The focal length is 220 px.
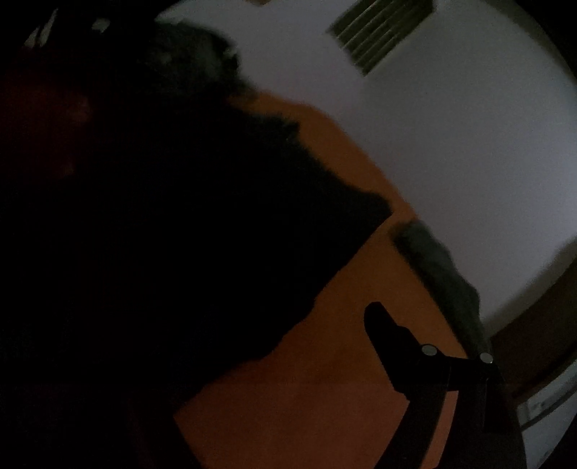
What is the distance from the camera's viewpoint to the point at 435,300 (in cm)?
44.9

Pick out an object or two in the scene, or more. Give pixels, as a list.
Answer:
- dark garment (173, 224)

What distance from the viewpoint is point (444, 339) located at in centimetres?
36.6

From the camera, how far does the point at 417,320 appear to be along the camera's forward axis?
343 millimetres

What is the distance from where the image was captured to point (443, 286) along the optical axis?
45.3 cm

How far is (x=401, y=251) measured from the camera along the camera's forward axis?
0.50 m

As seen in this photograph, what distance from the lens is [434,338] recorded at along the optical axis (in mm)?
340

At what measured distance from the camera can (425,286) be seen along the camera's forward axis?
465mm
